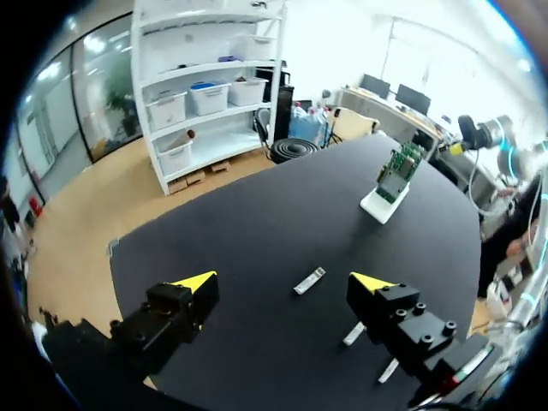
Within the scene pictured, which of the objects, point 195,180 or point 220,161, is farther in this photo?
point 220,161

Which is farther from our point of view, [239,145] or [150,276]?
[239,145]

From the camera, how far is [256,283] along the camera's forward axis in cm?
25.2

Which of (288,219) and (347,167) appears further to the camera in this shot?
(347,167)

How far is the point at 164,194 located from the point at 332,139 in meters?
1.853

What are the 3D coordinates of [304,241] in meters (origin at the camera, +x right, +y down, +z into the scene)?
(0.039, 0.057, 0.314)

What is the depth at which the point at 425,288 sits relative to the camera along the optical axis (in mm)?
253

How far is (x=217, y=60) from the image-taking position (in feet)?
3.649

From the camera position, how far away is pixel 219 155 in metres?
1.481

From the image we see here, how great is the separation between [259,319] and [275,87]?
5.538 feet

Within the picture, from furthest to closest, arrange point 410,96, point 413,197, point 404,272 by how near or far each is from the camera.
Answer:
point 410,96
point 413,197
point 404,272

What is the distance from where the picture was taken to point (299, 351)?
18.7 cm

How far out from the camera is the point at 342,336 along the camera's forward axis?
0.204 m

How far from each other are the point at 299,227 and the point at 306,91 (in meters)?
2.565

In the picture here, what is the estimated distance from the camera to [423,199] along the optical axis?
0.454 m

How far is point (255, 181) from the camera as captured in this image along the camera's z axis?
1.346 feet

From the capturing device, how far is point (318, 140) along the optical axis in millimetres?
2003

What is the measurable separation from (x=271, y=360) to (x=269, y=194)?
31.2cm

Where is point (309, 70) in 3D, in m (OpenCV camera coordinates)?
(0.379, -1.939, 1.950)

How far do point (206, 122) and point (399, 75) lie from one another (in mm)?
3258

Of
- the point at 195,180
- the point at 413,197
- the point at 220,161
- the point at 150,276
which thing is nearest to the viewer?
the point at 150,276

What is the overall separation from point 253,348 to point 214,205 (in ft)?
0.876

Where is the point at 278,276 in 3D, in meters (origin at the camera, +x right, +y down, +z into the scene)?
(-0.006, 0.103, 0.264)
